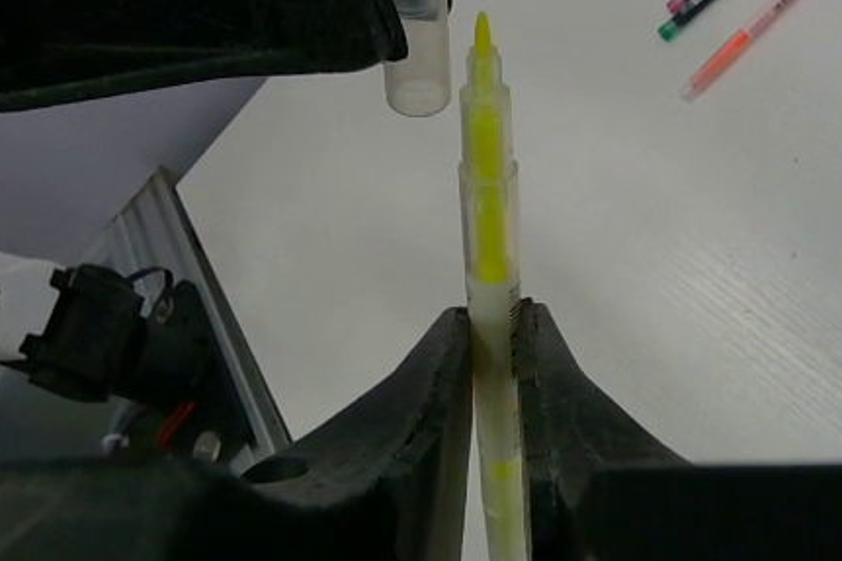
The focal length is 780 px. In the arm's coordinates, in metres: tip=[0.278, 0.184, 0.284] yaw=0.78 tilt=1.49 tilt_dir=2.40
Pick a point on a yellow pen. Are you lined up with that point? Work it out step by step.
Yellow pen: pixel (489, 167)
Spot straight below the gripper: (819, 558)
Error right in the picture ≈ 0.018 m (measured in the arm's xy plane; from this camera angle, the point appears left of the landing spot)
Error up in the picture ≈ 0.008 m
Picture right, in the arm's axes = (cos(yaw), sin(yaw)) = (cos(0.78), sin(0.78)) = (0.711, 0.703)
Picture up, in the arm's axes = (-sin(yaw), cos(yaw)) = (-0.703, 0.711)
Move = error right × picture right + error up × picture up = 0.018 × (0.711, 0.703) + 0.008 × (-0.703, 0.711) = (0.007, 0.018) m
Goal = tip + move = (0.278, 0.184) + (0.007, 0.018) = (0.285, 0.202) m
Length of the move = √(0.007² + 0.018²) = 0.019 m
Lined up (within 0.02 m)? 0.019 < 0.02, so yes
